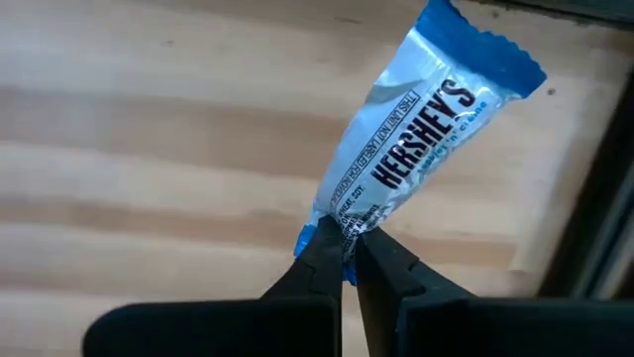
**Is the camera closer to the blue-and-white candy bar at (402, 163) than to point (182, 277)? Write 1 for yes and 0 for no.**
1

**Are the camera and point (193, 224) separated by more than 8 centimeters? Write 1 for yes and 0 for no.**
1

